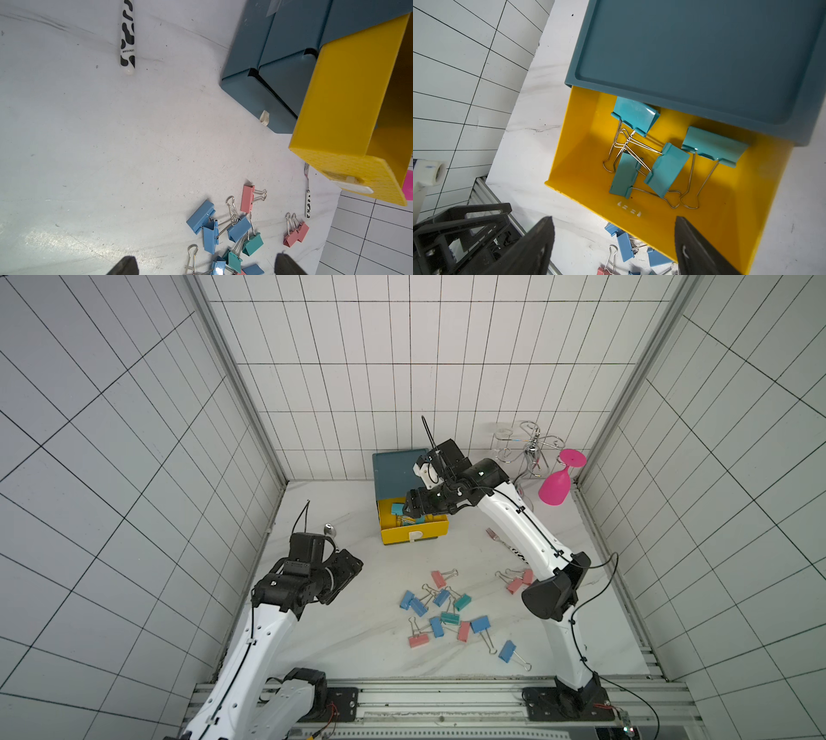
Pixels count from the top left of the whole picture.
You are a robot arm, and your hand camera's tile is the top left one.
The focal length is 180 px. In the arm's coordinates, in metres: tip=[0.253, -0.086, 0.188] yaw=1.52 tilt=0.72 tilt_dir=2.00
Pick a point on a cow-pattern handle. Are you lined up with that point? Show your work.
Cow-pattern handle: pixel (127, 36)
Where the gripper would land if lowered straight down: (118, 185)
Gap right in the image ≈ 0.018 m
Gap up in the image ≈ 0.164 m
Image right, in the arm's axes = (cos(yaw), sin(yaw)) = (cos(1.52), sin(1.52)) = (0.051, 0.999)
Image up, in the arm's axes = (-sin(yaw), cos(yaw)) = (-0.999, 0.051)
Move = gap right * image right + gap up * image up = 0.018 * (0.051, 0.999) + 0.164 * (-0.999, 0.051) = (-0.163, 0.026) m
Goal = tip + move = (0.253, -0.086) + (-0.163, 0.026) = (0.090, -0.060) m
Distance to move = sqrt((-0.163)^2 + 0.026^2) = 0.165 m
Lined up (within 0.02 m)? 0.165 >= 0.02, so no
